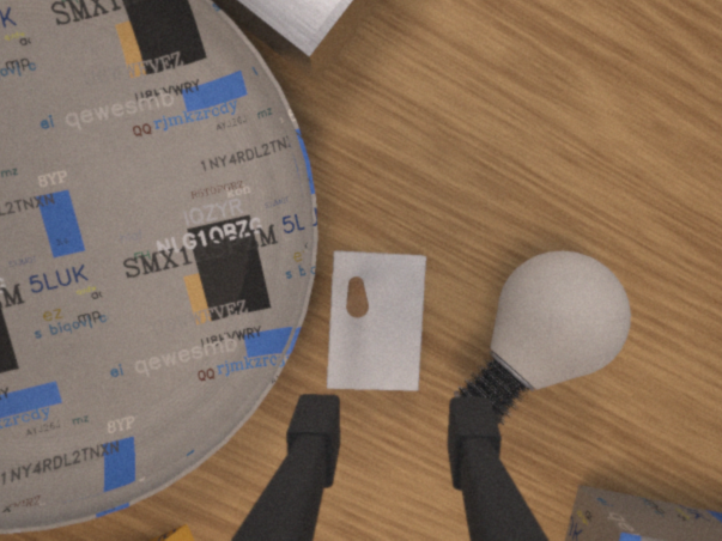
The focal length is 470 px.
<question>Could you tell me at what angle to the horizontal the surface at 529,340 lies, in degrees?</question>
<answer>42°.</answer>
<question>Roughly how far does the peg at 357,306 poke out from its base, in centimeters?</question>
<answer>7 centimetres.</answer>
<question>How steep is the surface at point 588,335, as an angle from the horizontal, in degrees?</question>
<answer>10°.</answer>
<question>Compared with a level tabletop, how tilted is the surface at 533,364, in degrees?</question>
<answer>31°.</answer>
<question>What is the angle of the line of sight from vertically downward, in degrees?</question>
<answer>5°.</answer>
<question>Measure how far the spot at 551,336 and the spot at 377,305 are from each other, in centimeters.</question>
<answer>8 centimetres.</answer>
